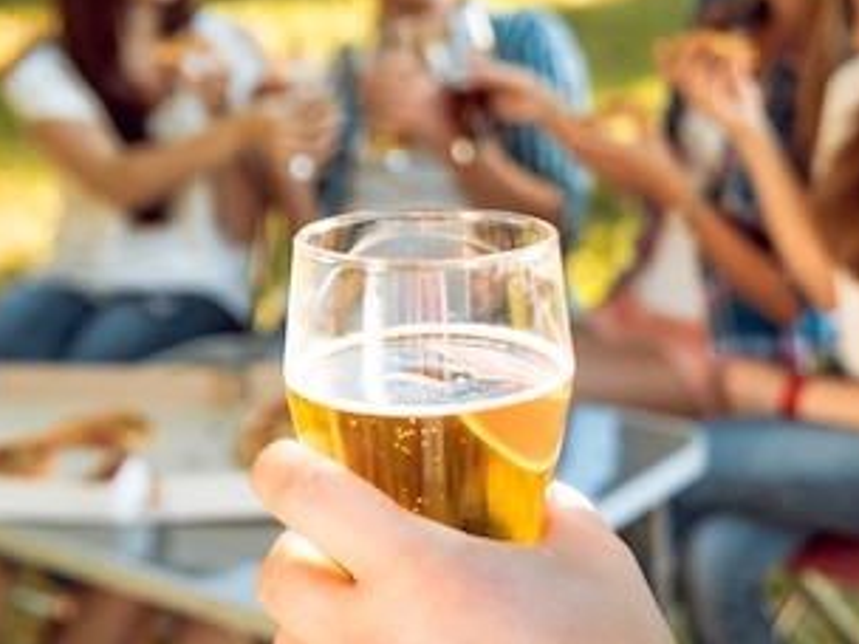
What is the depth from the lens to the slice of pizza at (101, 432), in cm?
258.2
